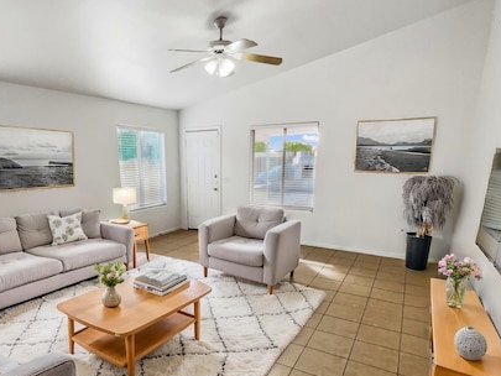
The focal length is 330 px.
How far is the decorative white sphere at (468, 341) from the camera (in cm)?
161.5
